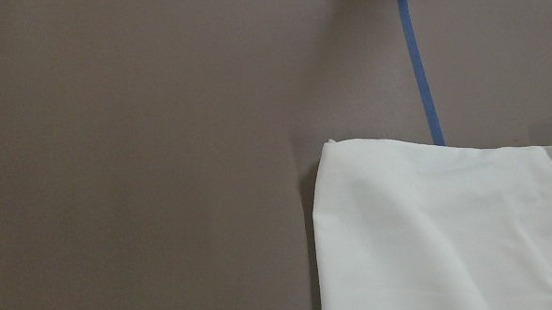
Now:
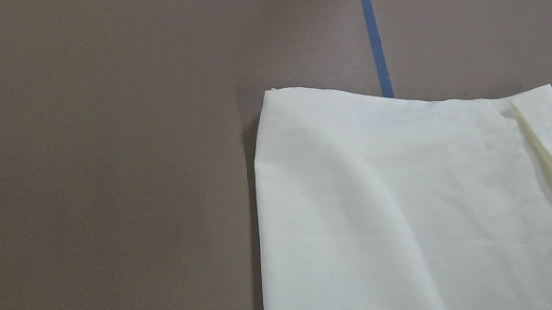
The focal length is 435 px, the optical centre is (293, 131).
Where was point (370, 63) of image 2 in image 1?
[421, 110]
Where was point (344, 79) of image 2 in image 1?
[396, 127]
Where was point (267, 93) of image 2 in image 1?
[325, 145]
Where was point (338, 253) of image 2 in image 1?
[400, 309]
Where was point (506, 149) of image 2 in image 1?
out of view
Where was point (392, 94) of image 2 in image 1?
[442, 139]
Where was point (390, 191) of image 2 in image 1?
[449, 243]
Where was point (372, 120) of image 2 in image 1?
[427, 169]
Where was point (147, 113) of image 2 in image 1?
[207, 165]
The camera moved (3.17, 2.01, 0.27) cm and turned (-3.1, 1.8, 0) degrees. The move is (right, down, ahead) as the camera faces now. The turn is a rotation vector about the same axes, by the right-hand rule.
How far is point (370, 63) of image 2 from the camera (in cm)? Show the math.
In image 1: (421, 110)
Lens distortion: small
With the camera's turn undone = (421, 110) rotated by (3.1, -1.8, 0) degrees = (407, 87)
Disparity in x = 407 − 370 = 37 px
Pixels from centre = 407 − 293 = 114 px
Depth = (focal length × move right − pixels from centre × move ahead) ÷ disparity = (435 × 3.17 − 114 × 0.27) ÷ 37 = (1378.95 − 30.78) ÷ 37 = 1348.17 ÷ 37 = 36.4 cm
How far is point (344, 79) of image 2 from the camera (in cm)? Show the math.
In image 1: (396, 127)
Lens distortion: small
With the camera's turn undone = (396, 127) rotated by (3.1, -1.8, 0) degrees = (382, 104)
Disparity in x = 382 − 344 = 38 px
Pixels from centre = 382 − 293 = 89 px
Depth = (focal length × move right − pixels from centre × move ahead) ÷ disparity = (435 × 3.17 − 89 × 0.27) ÷ 38 = (1378.95 − 24.03) ÷ 38 = 1354.92 ÷ 38 = 35.7 cm
